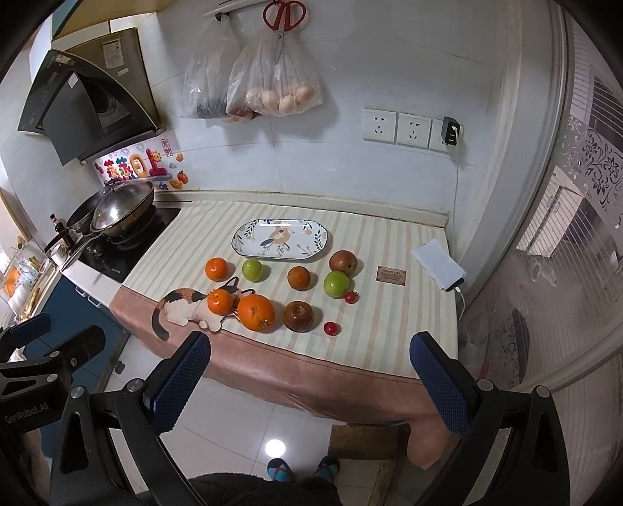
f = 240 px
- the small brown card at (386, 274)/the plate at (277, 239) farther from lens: The plate
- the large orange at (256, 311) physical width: 8 cm
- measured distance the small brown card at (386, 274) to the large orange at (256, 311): 33 cm
